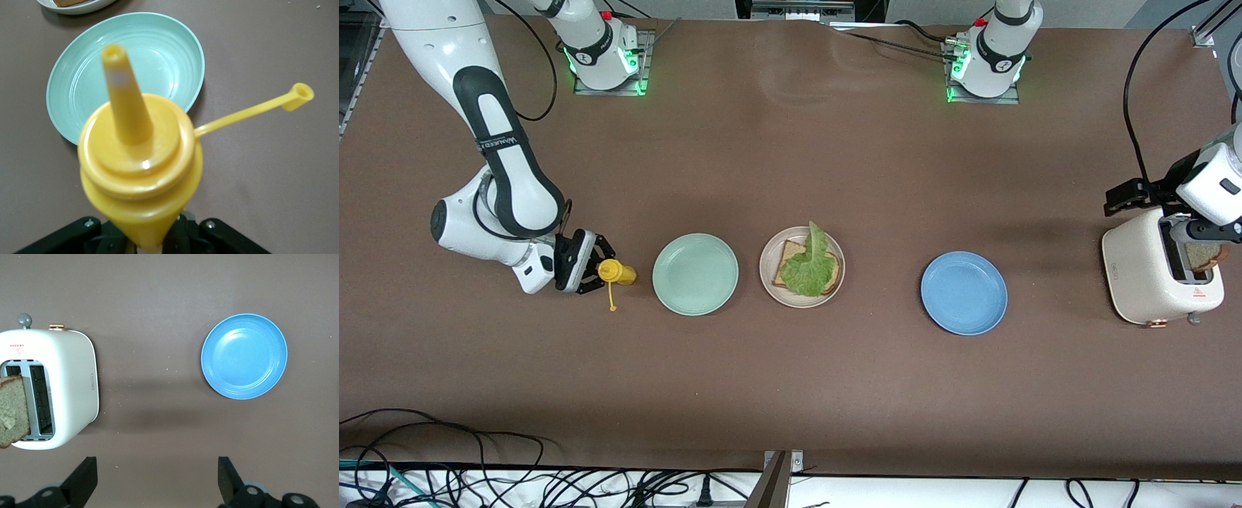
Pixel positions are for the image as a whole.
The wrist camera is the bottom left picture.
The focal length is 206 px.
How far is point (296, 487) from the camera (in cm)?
55.9
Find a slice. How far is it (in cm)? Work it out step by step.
Pixel: (14, 409)
Endpoints: (14, 375), (14, 441)
Size in the image = 441 - 375 = 66 px
Real size ≈ 11.2 cm
Depth = focal length × real size / size in the image = 206 × 11.2 / 66 = 35.0 cm
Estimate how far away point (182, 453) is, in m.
0.55
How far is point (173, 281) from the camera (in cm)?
46.5
